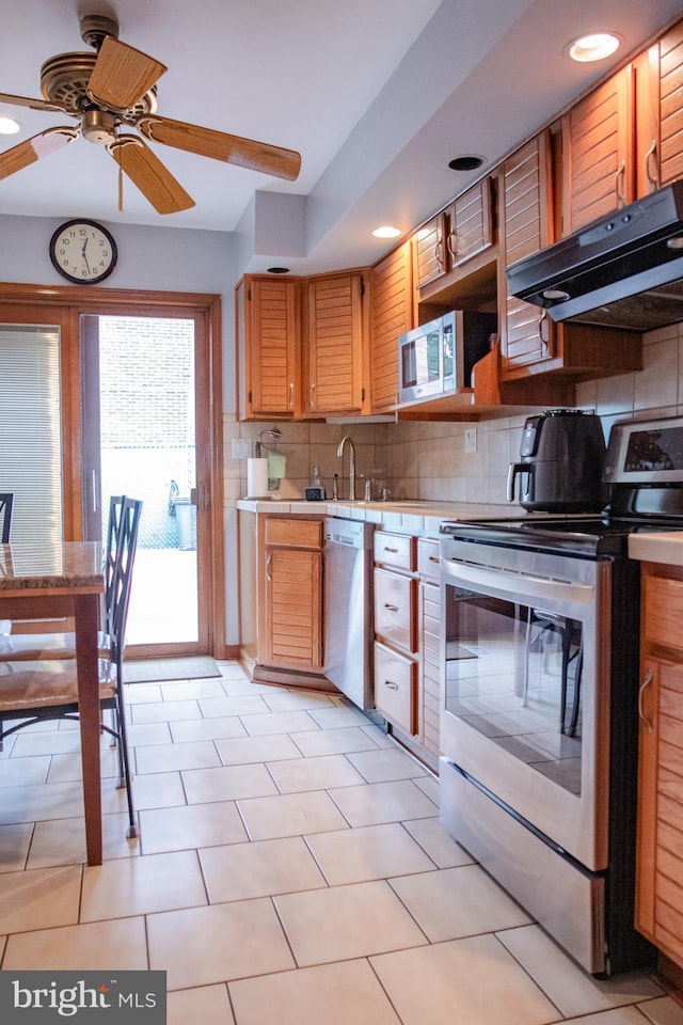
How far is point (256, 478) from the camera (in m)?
4.121
